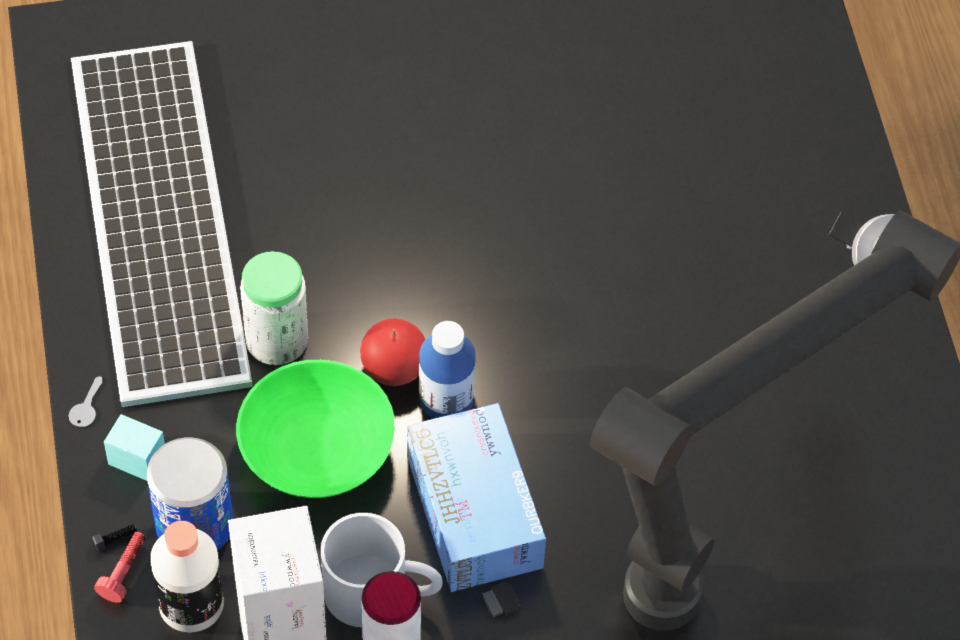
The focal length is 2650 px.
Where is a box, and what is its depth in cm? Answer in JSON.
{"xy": [475, 497], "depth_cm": 250.2}
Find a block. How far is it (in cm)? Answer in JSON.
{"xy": [132, 446], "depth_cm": 254.2}
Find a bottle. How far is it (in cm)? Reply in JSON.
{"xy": [446, 371], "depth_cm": 254.4}
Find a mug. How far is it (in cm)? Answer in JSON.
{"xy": [361, 559], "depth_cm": 252.9}
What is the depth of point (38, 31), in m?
2.867
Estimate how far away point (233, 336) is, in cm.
264.4
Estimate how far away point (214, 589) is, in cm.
244.6
